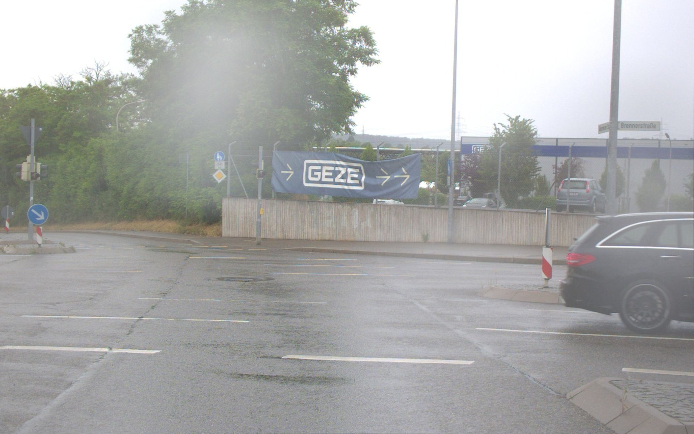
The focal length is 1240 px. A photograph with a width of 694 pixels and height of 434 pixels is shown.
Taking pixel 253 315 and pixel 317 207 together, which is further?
pixel 317 207

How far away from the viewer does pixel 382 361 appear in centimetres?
1162

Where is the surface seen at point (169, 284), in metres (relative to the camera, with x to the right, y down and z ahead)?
(-3.09, 1.26, 21.87)

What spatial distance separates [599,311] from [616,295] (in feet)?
0.91

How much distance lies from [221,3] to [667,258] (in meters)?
46.1

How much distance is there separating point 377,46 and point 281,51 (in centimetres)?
541

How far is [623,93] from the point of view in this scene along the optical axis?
777 inches

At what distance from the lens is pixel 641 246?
14.6 m

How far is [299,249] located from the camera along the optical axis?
125 ft

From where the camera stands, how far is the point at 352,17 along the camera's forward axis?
171 feet

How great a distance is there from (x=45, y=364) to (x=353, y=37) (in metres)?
39.9

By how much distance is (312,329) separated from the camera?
14433 mm

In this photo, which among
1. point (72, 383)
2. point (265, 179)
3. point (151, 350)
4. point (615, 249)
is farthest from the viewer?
point (265, 179)

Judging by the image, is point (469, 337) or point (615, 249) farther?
point (615, 249)

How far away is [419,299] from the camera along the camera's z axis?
62.7 feet

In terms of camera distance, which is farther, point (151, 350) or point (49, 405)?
point (151, 350)

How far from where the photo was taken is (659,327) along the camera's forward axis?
1460cm

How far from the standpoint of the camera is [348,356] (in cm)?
1193

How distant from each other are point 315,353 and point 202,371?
5.17 ft

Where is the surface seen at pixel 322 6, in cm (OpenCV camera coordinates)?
(-87, -788, 4765)

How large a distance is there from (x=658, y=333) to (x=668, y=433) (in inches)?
290

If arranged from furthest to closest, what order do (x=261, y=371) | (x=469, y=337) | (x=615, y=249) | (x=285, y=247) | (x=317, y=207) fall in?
1. (x=317, y=207)
2. (x=285, y=247)
3. (x=615, y=249)
4. (x=469, y=337)
5. (x=261, y=371)

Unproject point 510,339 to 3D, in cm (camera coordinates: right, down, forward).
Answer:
(184, 140, 1375)
